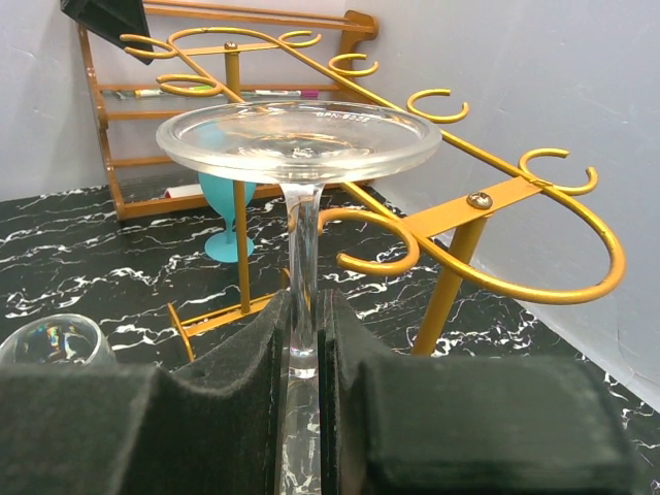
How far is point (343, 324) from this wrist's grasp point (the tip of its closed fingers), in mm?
47

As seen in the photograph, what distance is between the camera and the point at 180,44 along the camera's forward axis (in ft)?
2.30

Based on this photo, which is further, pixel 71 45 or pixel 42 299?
pixel 71 45

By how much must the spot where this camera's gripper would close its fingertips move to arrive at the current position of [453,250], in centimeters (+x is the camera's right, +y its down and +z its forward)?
(5.8, -1.7, 1.7)

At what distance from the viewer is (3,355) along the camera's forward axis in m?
0.24

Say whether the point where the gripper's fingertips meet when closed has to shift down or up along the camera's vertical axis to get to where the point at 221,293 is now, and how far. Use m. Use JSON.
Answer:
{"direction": "down", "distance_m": 0.041}

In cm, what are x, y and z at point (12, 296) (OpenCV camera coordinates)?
(-39.7, 5.6, 50.1)

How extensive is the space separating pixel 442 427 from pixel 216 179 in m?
0.53

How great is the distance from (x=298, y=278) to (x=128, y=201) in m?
0.67

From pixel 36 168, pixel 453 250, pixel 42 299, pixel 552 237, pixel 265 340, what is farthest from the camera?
pixel 36 168

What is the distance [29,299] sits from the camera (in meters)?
0.50

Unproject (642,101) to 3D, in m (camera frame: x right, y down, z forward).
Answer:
(0.361, -0.173, 0.464)

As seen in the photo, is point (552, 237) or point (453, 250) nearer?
point (453, 250)

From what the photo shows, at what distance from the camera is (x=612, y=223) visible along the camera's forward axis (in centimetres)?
51.6

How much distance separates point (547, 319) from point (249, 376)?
2.084ft

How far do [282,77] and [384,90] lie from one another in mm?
212

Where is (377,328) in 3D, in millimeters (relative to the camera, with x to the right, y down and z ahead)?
(63, 103, 544)

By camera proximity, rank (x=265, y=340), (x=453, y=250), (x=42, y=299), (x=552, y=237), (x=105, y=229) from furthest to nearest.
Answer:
1. (x=105, y=229)
2. (x=552, y=237)
3. (x=42, y=299)
4. (x=453, y=250)
5. (x=265, y=340)

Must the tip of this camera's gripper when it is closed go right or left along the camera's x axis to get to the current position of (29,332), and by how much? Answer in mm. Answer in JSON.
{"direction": "left", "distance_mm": 190}

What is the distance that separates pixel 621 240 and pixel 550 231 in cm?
9.0

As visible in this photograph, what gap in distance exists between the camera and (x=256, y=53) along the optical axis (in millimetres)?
774

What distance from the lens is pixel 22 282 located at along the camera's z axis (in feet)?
1.71

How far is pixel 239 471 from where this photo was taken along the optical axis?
62 mm

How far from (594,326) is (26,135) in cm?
92.0

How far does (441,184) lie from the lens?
2.385 ft

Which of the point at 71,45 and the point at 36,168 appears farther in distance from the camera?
the point at 36,168

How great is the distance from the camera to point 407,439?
3.2 centimetres
